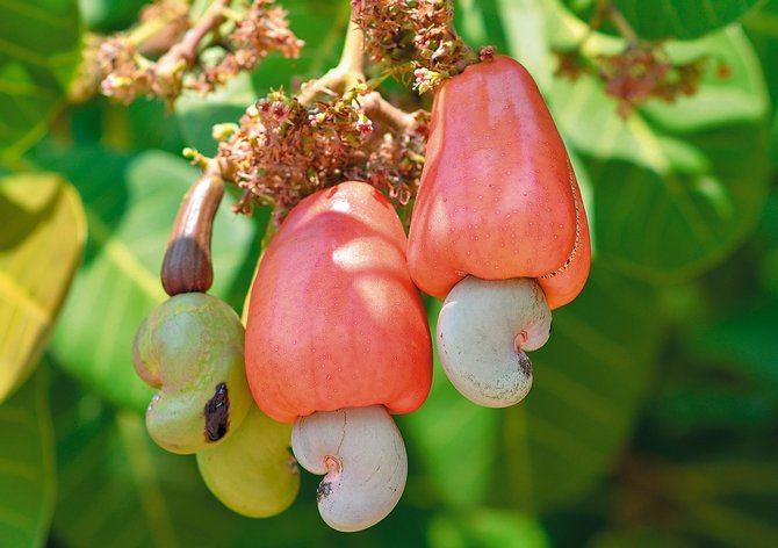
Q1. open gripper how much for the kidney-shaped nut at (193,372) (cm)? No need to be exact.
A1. 3 centimeters

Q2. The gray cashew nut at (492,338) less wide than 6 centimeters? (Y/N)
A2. Y

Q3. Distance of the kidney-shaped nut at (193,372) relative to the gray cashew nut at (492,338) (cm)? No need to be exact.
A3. 8 centimeters

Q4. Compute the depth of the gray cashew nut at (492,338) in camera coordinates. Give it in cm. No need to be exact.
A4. 39 centimeters

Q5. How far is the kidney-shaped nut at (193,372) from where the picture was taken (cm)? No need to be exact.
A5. 41 centimeters

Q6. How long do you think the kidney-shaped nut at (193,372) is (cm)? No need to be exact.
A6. 4 centimeters

